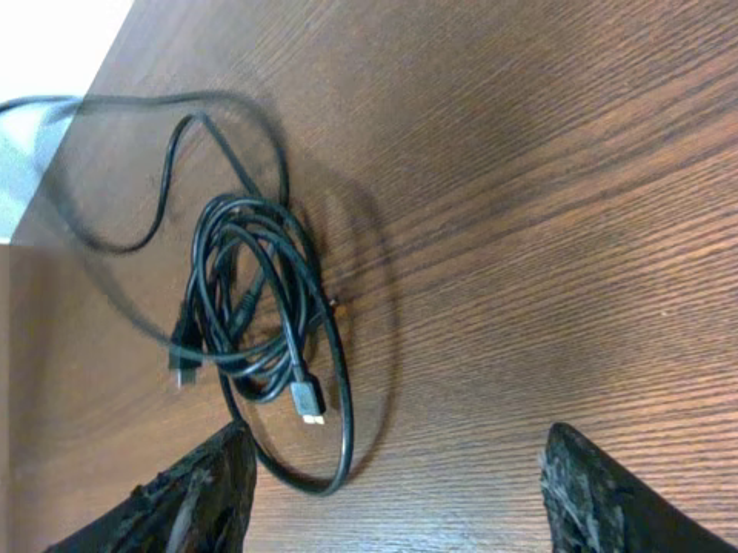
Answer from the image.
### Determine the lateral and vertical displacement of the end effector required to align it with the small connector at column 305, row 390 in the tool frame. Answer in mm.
To line the gripper up with the small connector at column 305, row 390 in its own frame, it should move 48 mm to the left and 88 mm down.

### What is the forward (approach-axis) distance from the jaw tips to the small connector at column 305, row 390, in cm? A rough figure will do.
To be level with the small connector at column 305, row 390, the gripper must still advance 13 cm.

